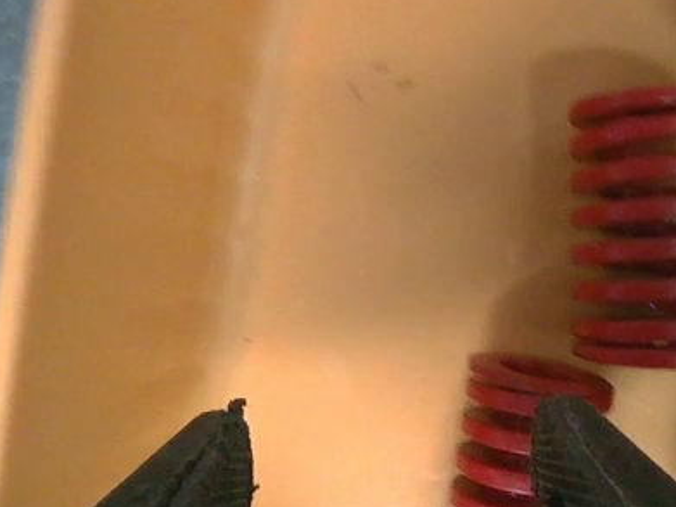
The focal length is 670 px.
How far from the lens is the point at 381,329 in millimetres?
160

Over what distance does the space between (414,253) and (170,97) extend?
0.065 metres

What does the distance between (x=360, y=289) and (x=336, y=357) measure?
0.056 ft

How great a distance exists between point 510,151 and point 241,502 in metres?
0.096

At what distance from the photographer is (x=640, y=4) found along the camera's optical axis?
14.5 cm

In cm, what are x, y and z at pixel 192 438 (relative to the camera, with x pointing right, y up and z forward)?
(-1.7, -2.2, 8.3)

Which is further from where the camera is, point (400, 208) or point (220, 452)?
point (400, 208)

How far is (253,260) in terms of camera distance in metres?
0.164

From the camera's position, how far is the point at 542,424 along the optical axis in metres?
0.095

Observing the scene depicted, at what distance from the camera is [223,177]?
15.3 centimetres

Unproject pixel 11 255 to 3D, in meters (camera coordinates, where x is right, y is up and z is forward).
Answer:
(-0.049, 0.000, 0.103)

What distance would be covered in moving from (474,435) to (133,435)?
2.67 inches

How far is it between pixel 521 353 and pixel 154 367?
8.0 centimetres

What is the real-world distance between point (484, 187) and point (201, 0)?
74 millimetres

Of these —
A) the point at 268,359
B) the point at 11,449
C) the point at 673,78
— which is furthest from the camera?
the point at 268,359

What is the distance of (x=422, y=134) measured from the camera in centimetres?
15.6

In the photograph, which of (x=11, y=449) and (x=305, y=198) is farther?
(x=305, y=198)

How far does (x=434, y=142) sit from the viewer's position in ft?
0.509

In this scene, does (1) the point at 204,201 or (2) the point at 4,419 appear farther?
(1) the point at 204,201

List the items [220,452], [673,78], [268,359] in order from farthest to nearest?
[268,359]
[673,78]
[220,452]

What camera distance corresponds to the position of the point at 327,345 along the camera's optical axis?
16.2cm

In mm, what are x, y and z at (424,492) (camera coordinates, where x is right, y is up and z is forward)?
(20, -55, 159)

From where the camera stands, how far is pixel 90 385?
123 millimetres
